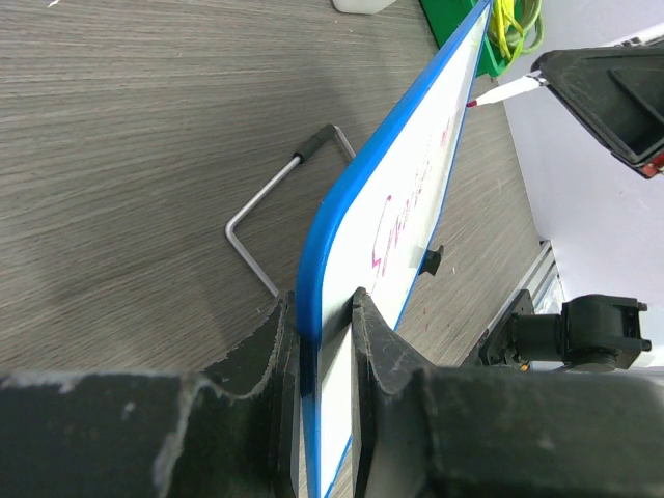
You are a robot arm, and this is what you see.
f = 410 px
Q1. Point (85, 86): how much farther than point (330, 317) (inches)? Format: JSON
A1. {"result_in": 3.5}

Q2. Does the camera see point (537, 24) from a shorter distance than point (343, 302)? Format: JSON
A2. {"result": false}

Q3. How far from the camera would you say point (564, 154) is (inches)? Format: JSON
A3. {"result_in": 27.6}

